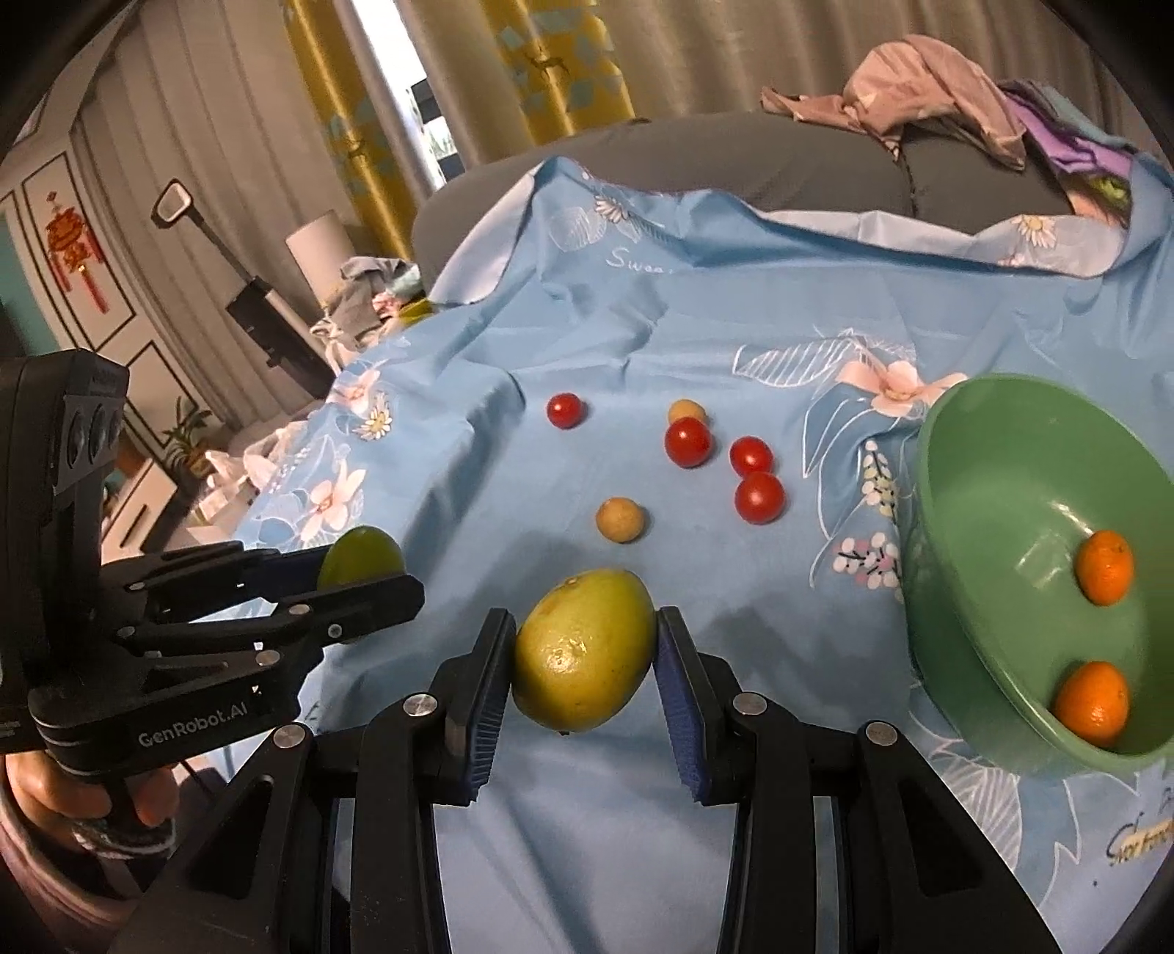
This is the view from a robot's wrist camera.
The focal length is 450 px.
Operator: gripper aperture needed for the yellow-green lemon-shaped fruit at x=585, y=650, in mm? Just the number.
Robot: 33
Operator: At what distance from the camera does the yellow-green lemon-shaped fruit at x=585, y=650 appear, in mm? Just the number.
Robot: 100
